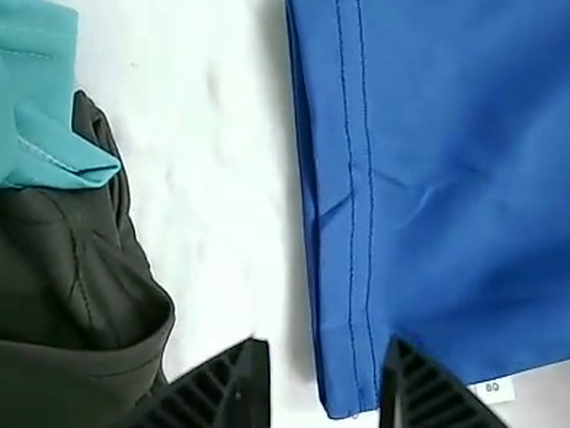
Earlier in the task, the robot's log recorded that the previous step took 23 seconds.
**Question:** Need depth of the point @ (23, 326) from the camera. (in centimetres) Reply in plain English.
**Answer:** 22.0 centimetres.

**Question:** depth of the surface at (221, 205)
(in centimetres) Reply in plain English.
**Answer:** 24.4 centimetres or so.

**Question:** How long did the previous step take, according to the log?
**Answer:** 23 seconds

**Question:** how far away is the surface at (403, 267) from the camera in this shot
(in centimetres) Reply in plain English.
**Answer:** Around 23.8 centimetres.

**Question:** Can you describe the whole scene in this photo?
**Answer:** A blue piece of fabric with a double-stitched edge lies on a white surface on the right, with a small white tag showing at its bottom edge. On the left are crumpled dark and teal fabrics, and two black ribbed gripper fingers reach in from the bottom.

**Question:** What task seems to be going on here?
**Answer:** Handling or sorting clothes, possibly folding

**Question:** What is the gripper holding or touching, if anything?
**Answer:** Nothing clearly held; its fingers are open

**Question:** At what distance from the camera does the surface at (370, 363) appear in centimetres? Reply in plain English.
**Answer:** It's about 23.5 centimetres away.

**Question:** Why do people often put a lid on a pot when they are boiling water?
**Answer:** A lid traps heat and steam, so the water boils faster.

